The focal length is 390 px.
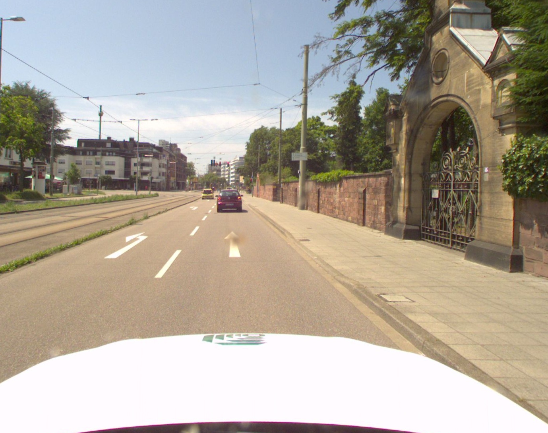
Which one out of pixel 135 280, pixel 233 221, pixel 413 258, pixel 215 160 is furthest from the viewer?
pixel 215 160

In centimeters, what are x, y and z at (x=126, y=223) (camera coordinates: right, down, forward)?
(-618, 29, 1535)

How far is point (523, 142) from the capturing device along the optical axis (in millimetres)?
6782

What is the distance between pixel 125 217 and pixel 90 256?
35.2ft

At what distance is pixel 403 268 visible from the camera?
7378 millimetres

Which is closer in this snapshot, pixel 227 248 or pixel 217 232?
pixel 227 248

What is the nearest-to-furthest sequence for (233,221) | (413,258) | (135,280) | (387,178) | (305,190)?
(135,280) → (413,258) → (387,178) → (233,221) → (305,190)

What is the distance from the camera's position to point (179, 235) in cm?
1227

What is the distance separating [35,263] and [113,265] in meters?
1.76

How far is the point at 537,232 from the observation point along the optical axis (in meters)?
6.87

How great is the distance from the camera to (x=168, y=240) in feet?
36.2

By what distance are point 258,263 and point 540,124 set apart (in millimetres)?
5480

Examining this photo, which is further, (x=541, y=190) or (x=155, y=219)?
(x=155, y=219)

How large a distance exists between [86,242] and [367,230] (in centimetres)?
871

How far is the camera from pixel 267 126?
77821 mm

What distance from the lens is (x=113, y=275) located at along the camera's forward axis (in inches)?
262

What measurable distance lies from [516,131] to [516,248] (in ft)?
6.51

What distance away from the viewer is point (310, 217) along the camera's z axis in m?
18.4

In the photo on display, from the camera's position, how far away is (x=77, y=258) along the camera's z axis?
27.3 ft

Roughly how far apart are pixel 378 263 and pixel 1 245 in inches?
362

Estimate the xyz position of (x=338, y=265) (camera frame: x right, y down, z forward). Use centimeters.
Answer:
(116, 90, 765)

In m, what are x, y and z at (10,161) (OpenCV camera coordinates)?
(-34.44, -6.99, 46.01)
